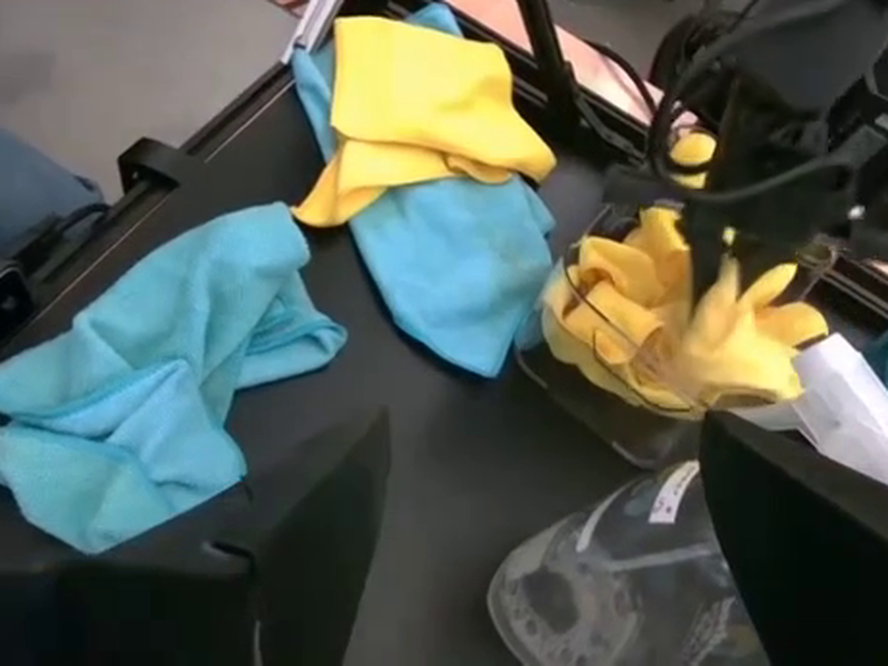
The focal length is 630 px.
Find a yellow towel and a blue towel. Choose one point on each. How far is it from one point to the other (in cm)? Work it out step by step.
Yellow towel: pixel (426, 124), depth ~ 49.2 cm
Blue towel: pixel (114, 453), depth ~ 29.4 cm
Offset across the image ~ 25.2 cm
Depth offset = 49.2 - 29.4 = 19.8 cm
Total distance = sqrt(offset across the image**2 + depth offset**2) = sqrt(25.2**2 + 19.8**2) = 32.0 cm
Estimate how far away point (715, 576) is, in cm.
23.2
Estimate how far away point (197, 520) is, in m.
0.065
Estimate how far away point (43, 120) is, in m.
1.299
